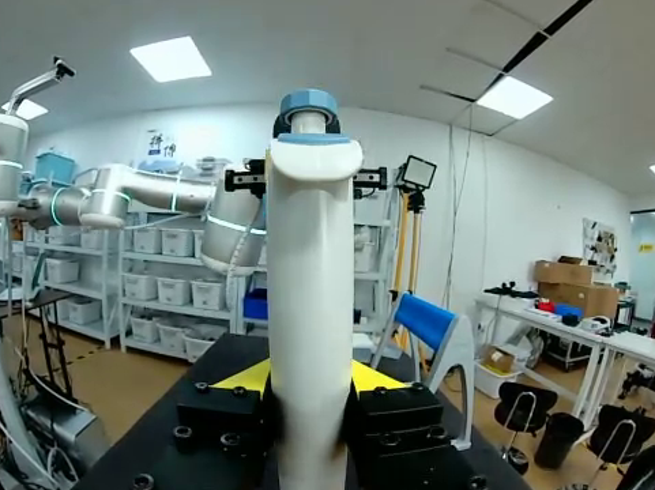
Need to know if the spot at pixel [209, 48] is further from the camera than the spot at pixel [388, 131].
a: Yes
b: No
b
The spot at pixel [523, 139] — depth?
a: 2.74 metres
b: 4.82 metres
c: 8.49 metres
a
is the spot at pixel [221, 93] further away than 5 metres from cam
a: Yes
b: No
b
